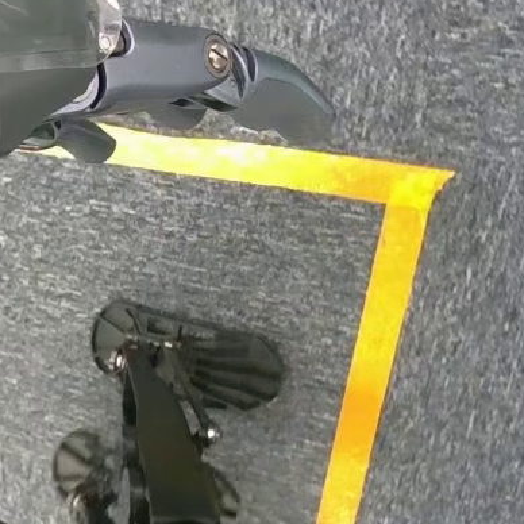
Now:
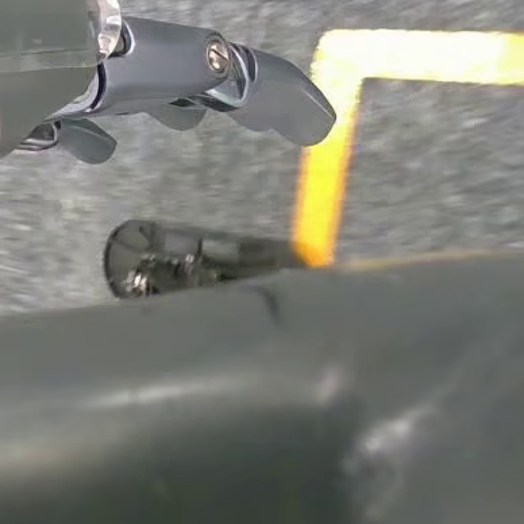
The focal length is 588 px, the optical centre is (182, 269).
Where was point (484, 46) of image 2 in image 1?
[375, 173]
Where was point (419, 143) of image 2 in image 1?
[319, 251]
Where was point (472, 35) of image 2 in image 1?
[365, 163]
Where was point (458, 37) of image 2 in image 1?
[353, 163]
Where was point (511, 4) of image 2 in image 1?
[397, 140]
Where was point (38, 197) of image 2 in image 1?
out of view
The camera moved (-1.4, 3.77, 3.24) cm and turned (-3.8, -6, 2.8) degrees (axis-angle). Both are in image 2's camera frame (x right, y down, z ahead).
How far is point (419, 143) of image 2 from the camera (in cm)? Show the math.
In image 1: (319, 251)
Lens distortion: small
With the camera's turn undone = (319, 251) rotated by (3.8, 6, -2.8) degrees = (385, 202)
Shift in y = 202 - 143 = 59 px
Pixels from centre = 202 - 269 = -67 px
Depth = (focal length * move down - pixels from centre * move ahead) / shift = (588 * 3.77 - (-67) * 3.24) / 59 = (2216.76 - (-217.08)) / 59 = 2433.84 / 59 = 41.3 cm
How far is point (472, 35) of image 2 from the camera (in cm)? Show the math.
In image 1: (365, 163)
Lens distortion: small
With the camera's turn undone = (365, 163) rotated by (3.8, 6, -2.8) degrees = (432, 106)
Shift in y = 106 - 35 = 71 px
Pixels from centre = 106 - 269 = -163 px
Depth = (focal length * move down - pixels from centre * move ahead) / shift = (588 * 3.77 - (-163) * 3.24) / 71 = (2216.76 - (-528.12)) / 71 = 2744.88 / 71 = 38.7 cm
